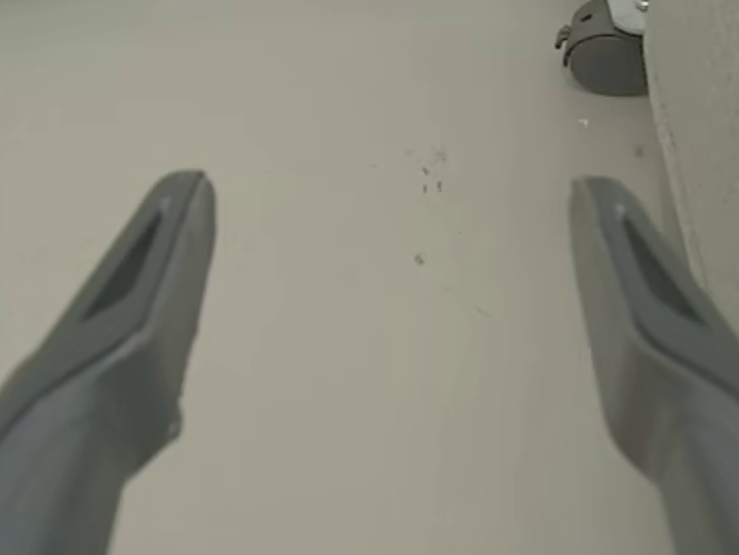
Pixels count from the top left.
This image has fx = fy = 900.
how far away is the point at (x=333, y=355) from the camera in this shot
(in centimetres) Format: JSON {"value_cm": 48.9}
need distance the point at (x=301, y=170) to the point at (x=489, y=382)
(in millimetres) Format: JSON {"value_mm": 183}
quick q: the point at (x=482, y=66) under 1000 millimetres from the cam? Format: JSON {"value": true}
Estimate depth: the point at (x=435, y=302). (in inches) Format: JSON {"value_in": 19.4}
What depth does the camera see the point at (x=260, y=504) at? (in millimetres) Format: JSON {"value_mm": 453}
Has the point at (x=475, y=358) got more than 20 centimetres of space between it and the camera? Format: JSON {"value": true}
